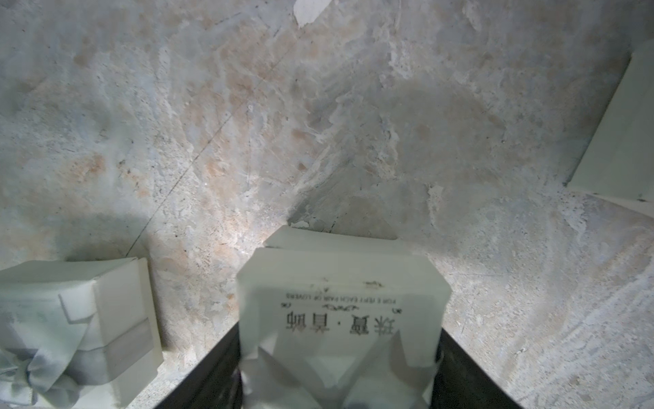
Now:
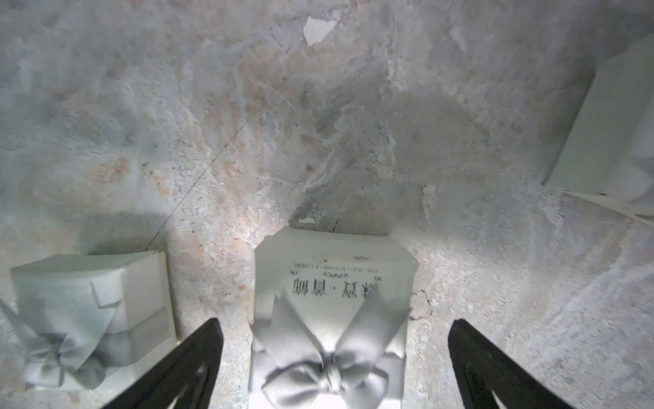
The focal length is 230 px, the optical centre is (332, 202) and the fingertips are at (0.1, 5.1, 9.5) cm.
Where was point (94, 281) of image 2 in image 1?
[62, 294]
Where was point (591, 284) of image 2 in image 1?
[615, 295]
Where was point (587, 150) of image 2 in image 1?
[621, 149]
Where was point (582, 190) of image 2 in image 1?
[615, 195]
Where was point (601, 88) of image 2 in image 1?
[637, 75]
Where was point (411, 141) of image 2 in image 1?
[416, 136]
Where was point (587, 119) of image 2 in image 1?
[622, 111]
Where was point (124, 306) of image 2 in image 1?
[98, 321]
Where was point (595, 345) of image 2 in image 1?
[615, 360]
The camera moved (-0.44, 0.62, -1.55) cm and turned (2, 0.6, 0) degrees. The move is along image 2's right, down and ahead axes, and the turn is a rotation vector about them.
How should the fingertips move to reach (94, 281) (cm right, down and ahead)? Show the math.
Match in image 1: (62, 294)
Lens distortion: small
With the camera's turn undone = (62, 294) rotated by (-2, -0.6, 0) degrees = (52, 305)
Shift in x = 52 - 94 = -42 px
Pixels from centre = 52 - 332 = -280 px
Depth = (focal length · move right - pixels from centre · move ahead) / shift = (230 · (-0.44) - (-280) · (-1.55)) / (-42) = (-101.2 - 434) / (-42) = -535.2 / (-42) = 12.7 cm
Right of the camera ≈ -13.2 cm
Down from the camera ≈ 4.1 cm
From the fingertips = (right, down, depth) - fingertips = (-13.2, 4.1, 12.7) - (0.1, 5.1, 9.5) = (-13.3, -1.0, 3.2) cm
If I closed now, would that point be between the fingertips? no
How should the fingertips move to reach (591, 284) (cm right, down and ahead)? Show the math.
Match in image 1: (615, 295)
Lens distortion: small
With the camera's turn undone = (615, 295) rotated by (-2, -0.6, 0) degrees = (613, 303)
Shift in x = 613 - 591 = 22 px
Pixels from centre = 613 - 332 = 281 px
Depth = (focal length · move right - pixels from centre · move ahead) / shift = (230 · (-0.44) - 281 · (-1.55)) / 22 = (-101.2 - (-435.55)) / 22 = 334.35 / 22 = 15.2 cm
Right of the camera ≈ 17.2 cm
Down from the camera ≈ 5.1 cm
From the fingertips = (right, down, depth) - fingertips = (17.2, 5.1, 15.2) - (0.1, 5.1, 9.5) = (17.1, 0.0, 5.7) cm
If I closed now, would that point be between the fingertips? no
